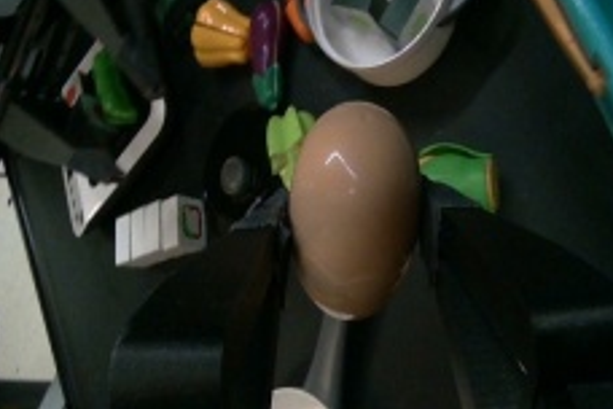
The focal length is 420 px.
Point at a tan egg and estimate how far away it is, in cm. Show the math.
Location: (377, 208)
Opposite edges: (291, 209), (418, 209)
Size in the image = 418 - 291 = 127 px
Actual size ≈ 3.6 cm
Distance from the camera = focal length × actual size / size in the image = 420 × 3.6 / 127 = 11.9 cm
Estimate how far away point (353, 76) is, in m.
0.383
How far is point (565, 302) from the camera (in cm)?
7.5
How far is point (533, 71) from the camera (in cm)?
31.0
